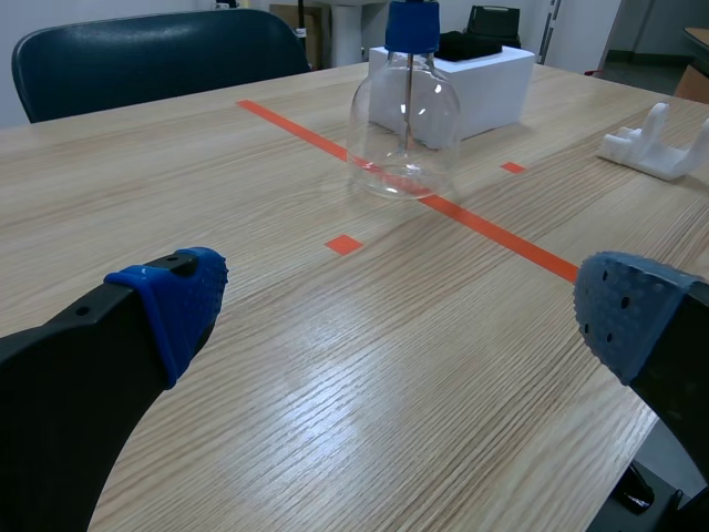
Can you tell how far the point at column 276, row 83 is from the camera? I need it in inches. About 24.9 in
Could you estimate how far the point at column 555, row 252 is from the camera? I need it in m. About 0.323 m
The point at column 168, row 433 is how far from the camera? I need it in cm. About 19.9 cm
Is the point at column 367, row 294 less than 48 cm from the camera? Yep
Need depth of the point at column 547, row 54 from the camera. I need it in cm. About 289.5 cm
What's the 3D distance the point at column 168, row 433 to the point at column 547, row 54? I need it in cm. About 339.0 cm
